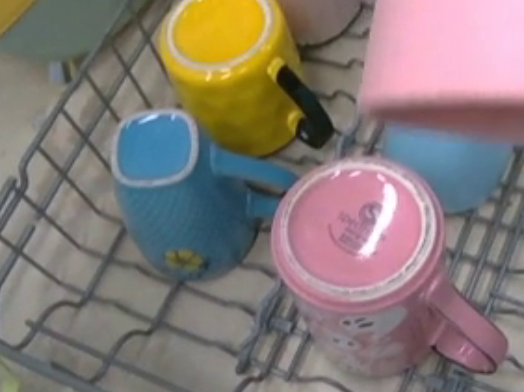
What's the straight distance from the yellow cup @ (225, 41) over to the pink cup @ (361, 225)? No need to be exact. Don't use digits.
seven inches

Can you estimate how wide the pink cup @ (361, 225) actually is? No need to be exact. Don't use digits.
three inches

